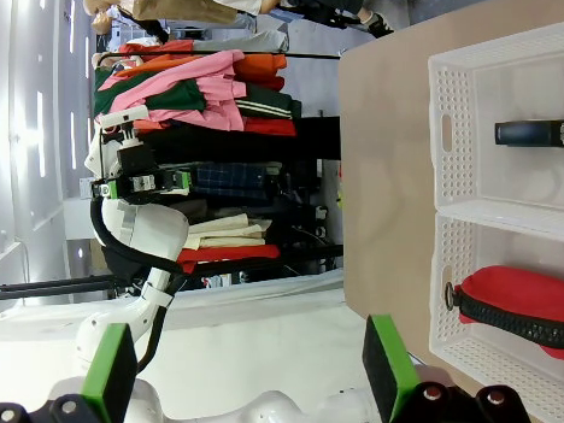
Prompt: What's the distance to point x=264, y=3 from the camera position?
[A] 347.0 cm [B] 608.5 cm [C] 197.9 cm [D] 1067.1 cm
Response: [C]

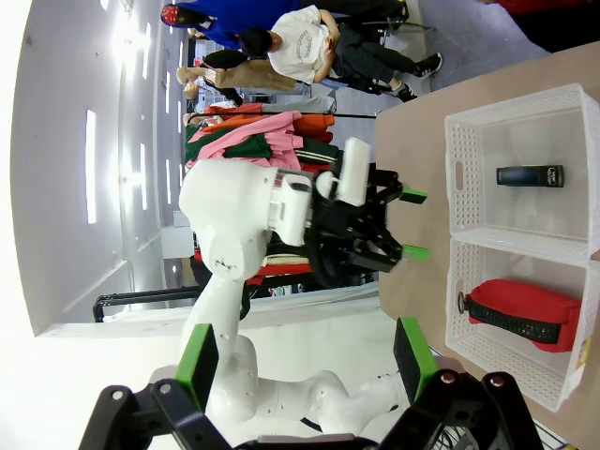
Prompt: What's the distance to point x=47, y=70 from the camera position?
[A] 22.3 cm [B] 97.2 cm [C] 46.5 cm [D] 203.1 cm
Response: [D]

